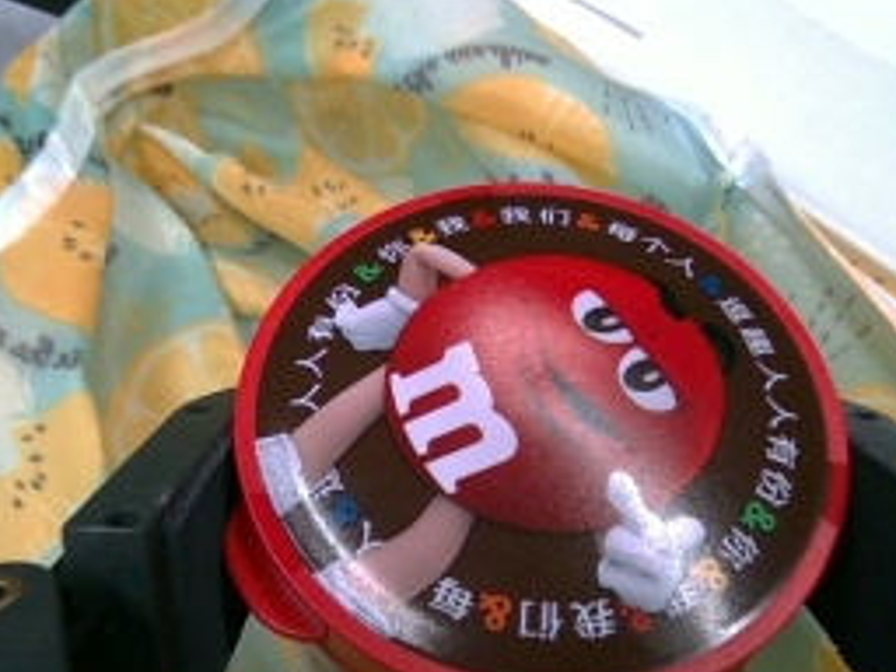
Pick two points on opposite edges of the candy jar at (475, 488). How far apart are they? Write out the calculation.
Physical size ≈ 6.8 cm
Edge pixels: (251, 601), (802, 326)
Size in the image = sqrt((802 - 251)^2 + (601 - 326)^2) = 616 px
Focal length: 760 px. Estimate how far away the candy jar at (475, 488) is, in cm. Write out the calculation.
Depth = focal length * physical size / size in the image = 760 * 6.8 / 616 = 8.4 cm
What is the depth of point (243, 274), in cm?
17.6
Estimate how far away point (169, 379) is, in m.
0.146
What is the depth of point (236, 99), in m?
0.180
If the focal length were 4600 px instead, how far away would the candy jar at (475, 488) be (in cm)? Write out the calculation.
Depth = focal length * physical size / size in the image = 4600 * 6.8 / 616 = 50.8 cm
